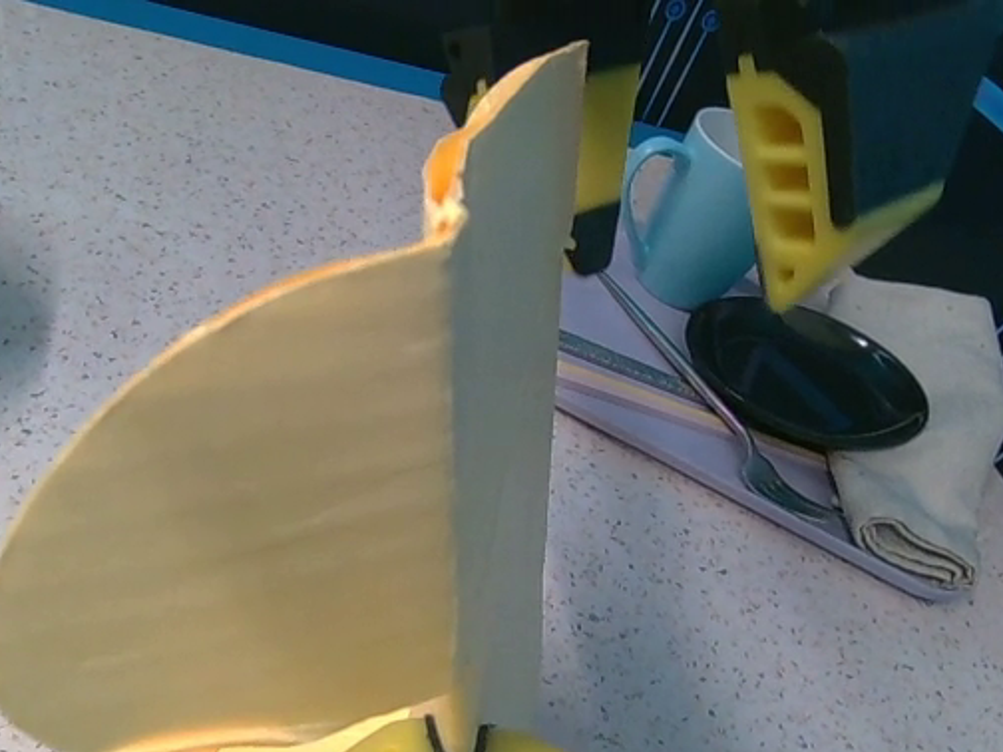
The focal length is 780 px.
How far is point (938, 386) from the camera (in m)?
0.481
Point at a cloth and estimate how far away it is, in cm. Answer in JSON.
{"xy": [914, 496], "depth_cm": 42.5}
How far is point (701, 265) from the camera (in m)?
0.489
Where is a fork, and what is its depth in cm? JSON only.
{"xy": [759, 476], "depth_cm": 42.5}
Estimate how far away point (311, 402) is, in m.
0.061
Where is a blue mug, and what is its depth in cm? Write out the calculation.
Location: (693, 247)
Edge pixels: (673, 140), (702, 303)
Apparent size = √((702 - 673)² + (303 - 140)²) = 166 px
Physical size ≈ 10.6 cm
Distance = focal length · physical size / apparent size = 780 · 10.6 / 166 = 49.8 cm
